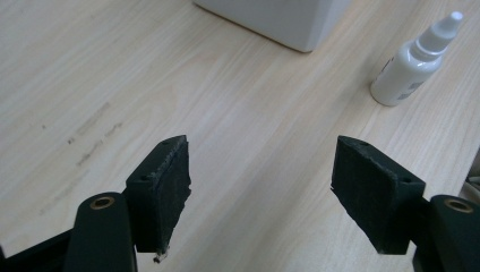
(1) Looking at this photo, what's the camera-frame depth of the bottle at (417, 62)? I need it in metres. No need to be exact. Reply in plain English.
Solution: The range from the camera to the bottle at (417, 62) is 0.17 m.
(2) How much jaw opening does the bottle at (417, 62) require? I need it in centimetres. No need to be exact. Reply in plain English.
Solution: The width across the bottle at (417, 62) works out to 3 cm.
